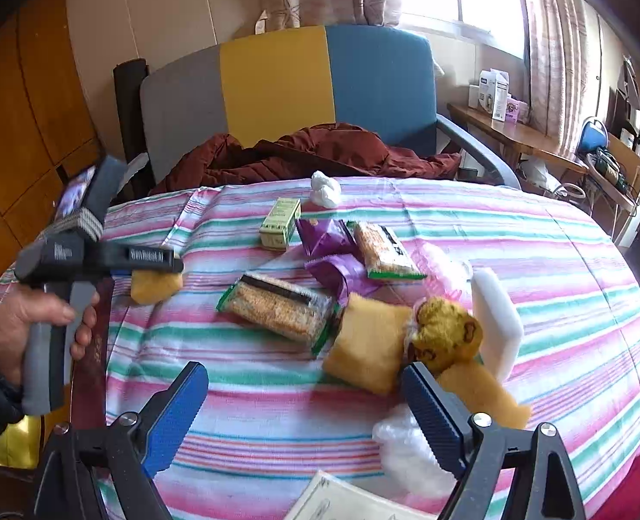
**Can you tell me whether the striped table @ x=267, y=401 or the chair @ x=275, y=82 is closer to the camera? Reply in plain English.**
Depth-wise, of the striped table @ x=267, y=401 and the chair @ x=275, y=82, the nearer is the striped table.

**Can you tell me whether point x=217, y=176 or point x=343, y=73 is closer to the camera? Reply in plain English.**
Depth-wise, of point x=217, y=176 and point x=343, y=73, the nearer is point x=217, y=176.

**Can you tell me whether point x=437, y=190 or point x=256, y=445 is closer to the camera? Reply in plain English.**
Depth-wise, of point x=437, y=190 and point x=256, y=445, the nearer is point x=256, y=445.

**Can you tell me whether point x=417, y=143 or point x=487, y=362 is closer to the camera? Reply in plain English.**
Depth-wise, of point x=417, y=143 and point x=487, y=362, the nearer is point x=487, y=362.

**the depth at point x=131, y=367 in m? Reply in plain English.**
The z-distance from the camera to point x=131, y=367 is 0.211 meters.

